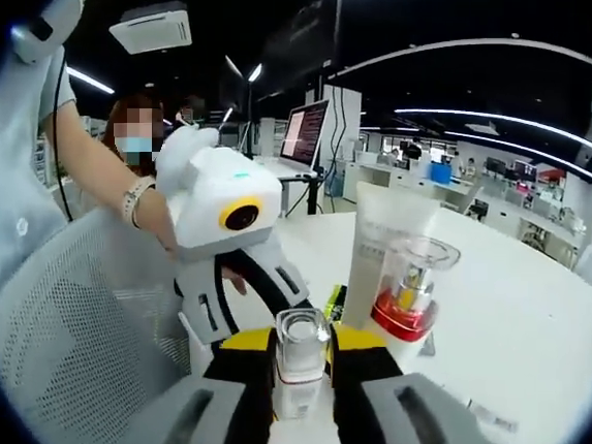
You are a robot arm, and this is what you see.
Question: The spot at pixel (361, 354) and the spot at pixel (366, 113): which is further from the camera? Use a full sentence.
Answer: When the spot at pixel (361, 354) and the spot at pixel (366, 113) are compared by camera distance, the farther is the spot at pixel (366, 113).

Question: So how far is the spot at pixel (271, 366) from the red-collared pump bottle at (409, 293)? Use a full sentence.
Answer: Between the spot at pixel (271, 366) and the red-collared pump bottle at (409, 293), the distance is 8.1cm.

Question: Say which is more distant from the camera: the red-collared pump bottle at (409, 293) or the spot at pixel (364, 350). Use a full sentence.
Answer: Given the red-collared pump bottle at (409, 293) and the spot at pixel (364, 350), the farther one from the lens is the red-collared pump bottle at (409, 293).

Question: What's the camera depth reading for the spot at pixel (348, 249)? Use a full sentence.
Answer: The estimated depth of the spot at pixel (348, 249) from the camera is 47.6cm.

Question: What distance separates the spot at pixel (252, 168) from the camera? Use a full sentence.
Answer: The distance between the lens and the spot at pixel (252, 168) is 12.8cm.

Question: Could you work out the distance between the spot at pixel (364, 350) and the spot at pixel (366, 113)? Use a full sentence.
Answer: As the crow flies, the spot at pixel (364, 350) to the spot at pixel (366, 113) is 612.0cm.

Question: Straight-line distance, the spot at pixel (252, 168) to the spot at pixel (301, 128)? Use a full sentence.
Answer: The actual distance between the spot at pixel (252, 168) and the spot at pixel (301, 128) is close to 68.8cm.

